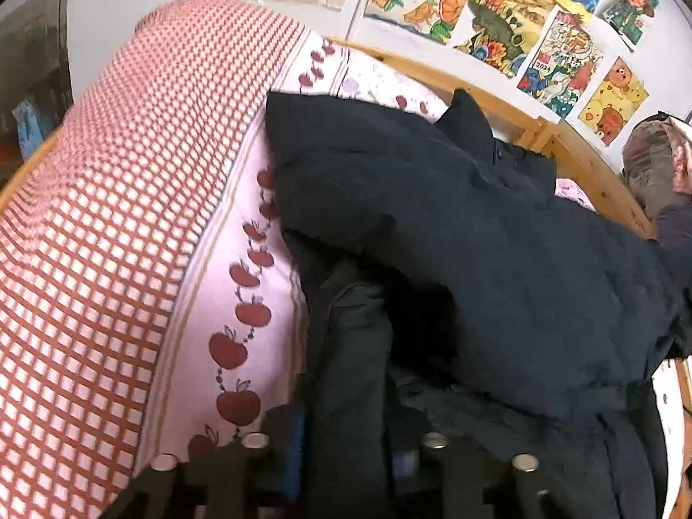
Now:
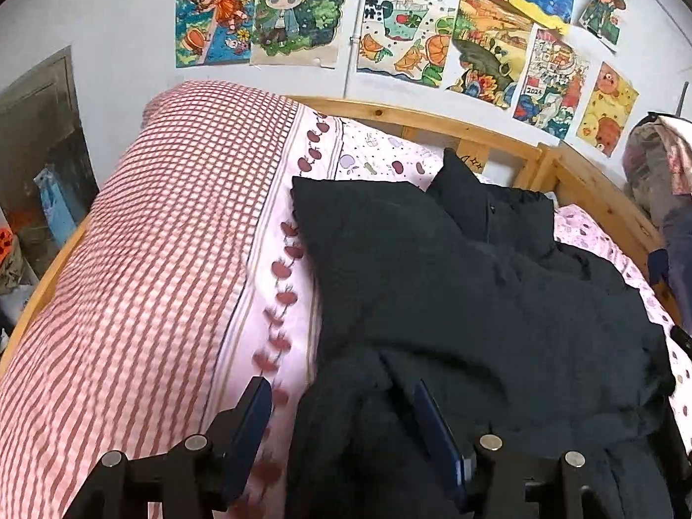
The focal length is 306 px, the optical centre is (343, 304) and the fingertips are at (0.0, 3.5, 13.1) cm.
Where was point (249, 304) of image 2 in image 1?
[229, 212]
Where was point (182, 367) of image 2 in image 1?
[142, 275]
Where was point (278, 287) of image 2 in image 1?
[263, 197]
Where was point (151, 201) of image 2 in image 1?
[133, 97]
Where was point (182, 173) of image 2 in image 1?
[170, 74]
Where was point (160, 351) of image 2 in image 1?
[118, 255]
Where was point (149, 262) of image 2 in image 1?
[121, 156]
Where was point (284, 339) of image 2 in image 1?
[266, 254]
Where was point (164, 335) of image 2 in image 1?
[125, 236]
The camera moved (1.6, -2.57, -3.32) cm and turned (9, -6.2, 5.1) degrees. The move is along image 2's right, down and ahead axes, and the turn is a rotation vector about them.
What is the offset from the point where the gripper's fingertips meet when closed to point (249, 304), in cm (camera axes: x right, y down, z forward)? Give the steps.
Same point in image 1: (229, 212)
Lens distortion: too large to triangulate
Estimated depth ≈ 22.8 cm
Right of the camera ≈ -7.2 cm
Down from the camera ≈ 0.0 cm
From the fingertips = (right, down, depth) - fingertips = (-7.2, 0.0, 22.8) - (0.0, 3.5, 13.1) = (-7.2, -3.5, 9.7) cm
Is that point where the fingertips would close? no
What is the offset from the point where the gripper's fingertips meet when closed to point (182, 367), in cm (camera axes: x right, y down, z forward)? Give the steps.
Same point in image 1: (142, 275)
Lens distortion: too large to triangulate
Estimated depth ≈ 17.0 cm
Right of the camera ≈ -10.1 cm
Down from the camera ≈ 3.9 cm
From the fingertips = (right, down, depth) - fingertips = (-10.1, 3.9, 17.0) - (0.0, 3.5, 13.1) = (-10.1, 0.4, 3.9) cm
Is that point where the fingertips would close? no
